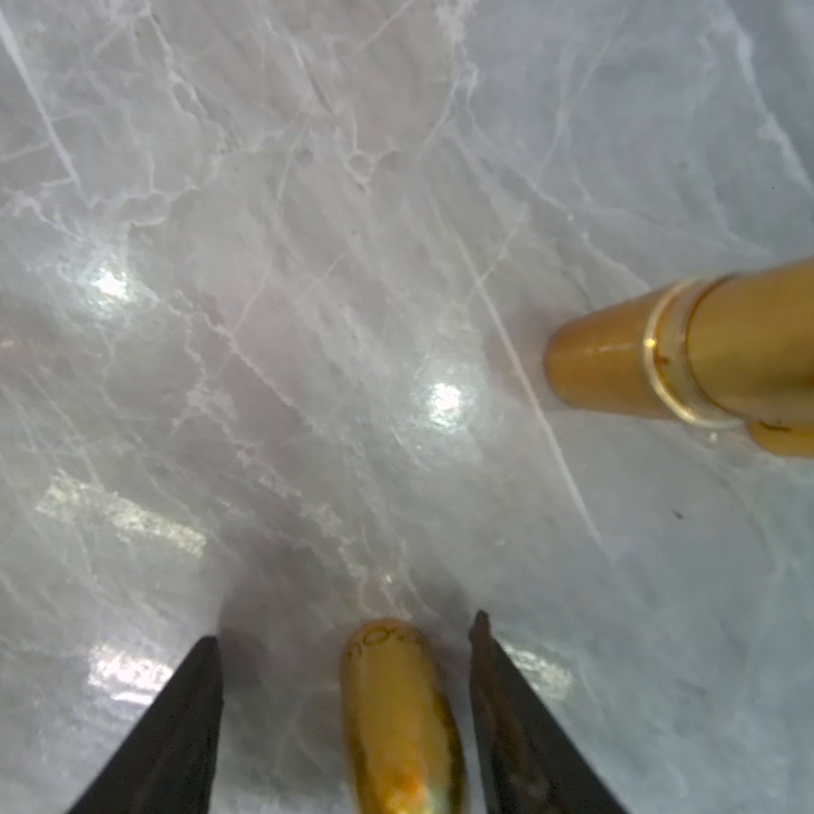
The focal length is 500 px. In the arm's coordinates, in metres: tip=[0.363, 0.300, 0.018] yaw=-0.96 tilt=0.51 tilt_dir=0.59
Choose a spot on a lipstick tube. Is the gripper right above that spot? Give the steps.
Lipstick tube: at (719, 352)
Spot straight below the gripper: (351, 663)
Error right in the image ≈ 0.042 m
Error up in the image ≈ 0.053 m
Image right, in the arm's axes = (cos(yaw), sin(yaw)) = (cos(-0.96), sin(-0.96)) = (0.574, -0.819)
Image up, in the arm's axes = (-sin(yaw), cos(yaw)) = (0.819, 0.574)
Move = error right × image right + error up × image up = 0.042 × (0.574, -0.819) + 0.053 × (0.819, 0.574) = (0.068, -0.004) m
Target = tip + move = (0.363, 0.300) + (0.068, -0.004) = (0.431, 0.296) m
Distance to move = √(0.068² + (-0.004)²) = 0.068 m
Lined up (within 0.02 m)? 0.068 ≥ 0.02, so no
